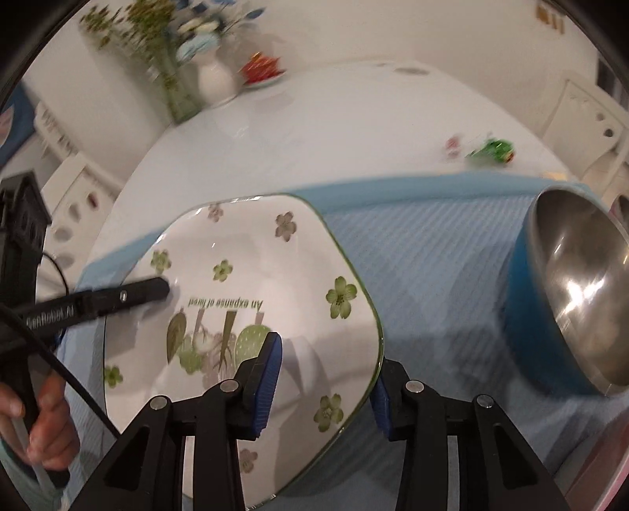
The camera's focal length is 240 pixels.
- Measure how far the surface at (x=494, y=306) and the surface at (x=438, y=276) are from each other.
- That's roughly 1.6 in.
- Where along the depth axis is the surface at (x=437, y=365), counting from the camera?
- About 4.2 in from the camera.
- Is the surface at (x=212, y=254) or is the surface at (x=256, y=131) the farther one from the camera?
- The more distant is the surface at (x=256, y=131).
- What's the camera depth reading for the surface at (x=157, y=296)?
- 5.6 in, roughly.
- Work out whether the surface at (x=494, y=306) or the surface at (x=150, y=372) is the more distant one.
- The surface at (x=150, y=372) sits farther back.
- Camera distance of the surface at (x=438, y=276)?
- Close to 5.1 in.
